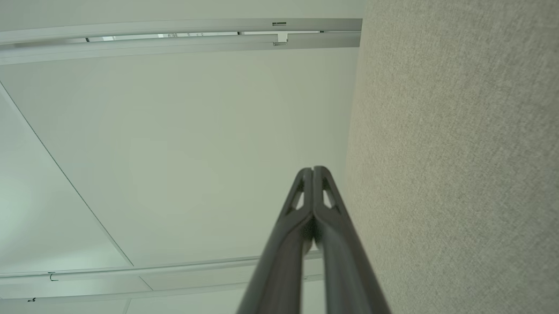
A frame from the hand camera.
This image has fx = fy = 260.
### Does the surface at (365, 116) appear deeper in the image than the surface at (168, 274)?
No.

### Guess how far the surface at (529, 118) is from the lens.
About 11.8 cm.

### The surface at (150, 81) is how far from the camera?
About 77.3 cm.

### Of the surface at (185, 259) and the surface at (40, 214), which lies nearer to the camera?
The surface at (40, 214).

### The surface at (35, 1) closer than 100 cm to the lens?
Yes.

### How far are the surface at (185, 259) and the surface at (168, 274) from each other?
About 12.6 cm.

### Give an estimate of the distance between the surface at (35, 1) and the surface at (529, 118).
About 96.6 cm.

